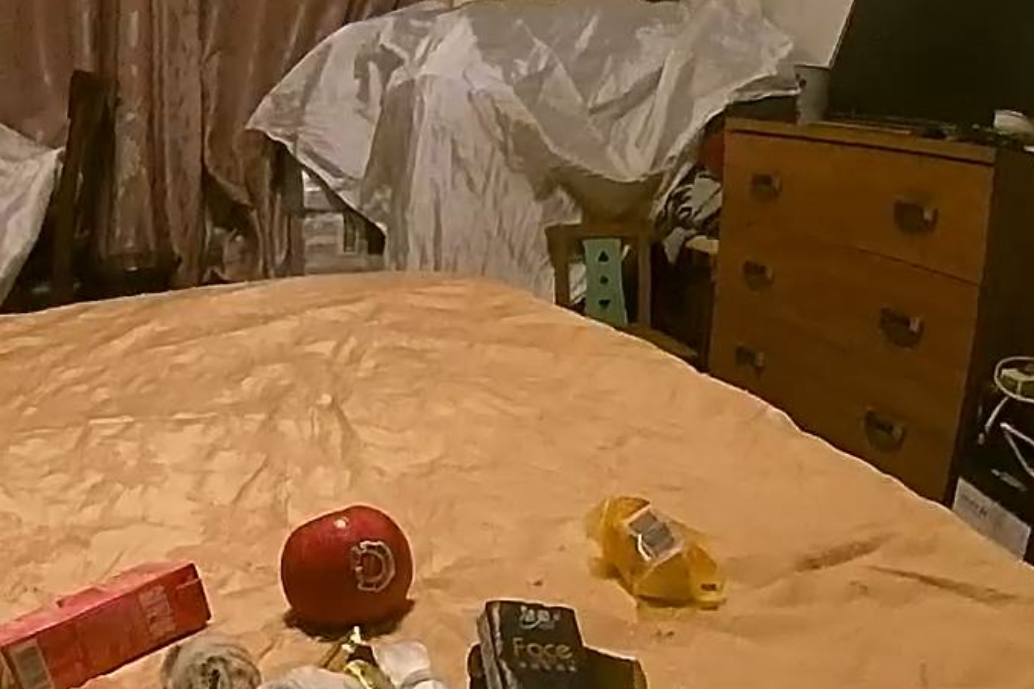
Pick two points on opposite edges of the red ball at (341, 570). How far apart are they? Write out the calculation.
Real span ≈ 7.9 cm
Edges: (282, 585), (411, 553)
Span in the image = sqrt((411 - 282)^2 + (585 - 553)^2) = 133 px
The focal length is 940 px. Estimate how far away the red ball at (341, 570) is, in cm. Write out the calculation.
Distance from the camera = focal length * real span / span in the image = 940 * 7.9 / 133 = 55.8 cm
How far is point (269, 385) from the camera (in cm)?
107.4
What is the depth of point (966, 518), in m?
1.336
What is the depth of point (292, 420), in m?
0.958
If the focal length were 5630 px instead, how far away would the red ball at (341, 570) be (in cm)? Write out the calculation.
Distance from the camera = focal length * real span / span in the image = 5630 * 7.9 / 133 = 334.4 cm
